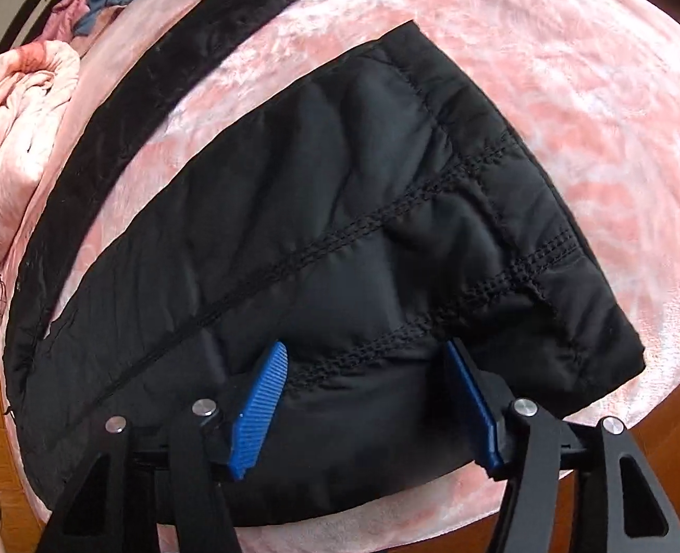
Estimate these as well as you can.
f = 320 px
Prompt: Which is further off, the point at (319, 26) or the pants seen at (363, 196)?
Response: the point at (319, 26)

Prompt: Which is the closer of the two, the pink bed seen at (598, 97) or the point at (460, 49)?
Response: the pink bed seen at (598, 97)

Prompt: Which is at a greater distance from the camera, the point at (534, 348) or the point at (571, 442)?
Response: the point at (534, 348)

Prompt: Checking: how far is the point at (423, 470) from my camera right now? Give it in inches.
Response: ~4.0 inches

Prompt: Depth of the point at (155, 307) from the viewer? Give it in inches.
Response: ~6.5 inches

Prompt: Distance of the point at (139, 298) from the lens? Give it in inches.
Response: ~6.8 inches

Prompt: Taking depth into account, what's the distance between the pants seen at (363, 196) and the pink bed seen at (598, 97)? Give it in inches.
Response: ~5.4 inches

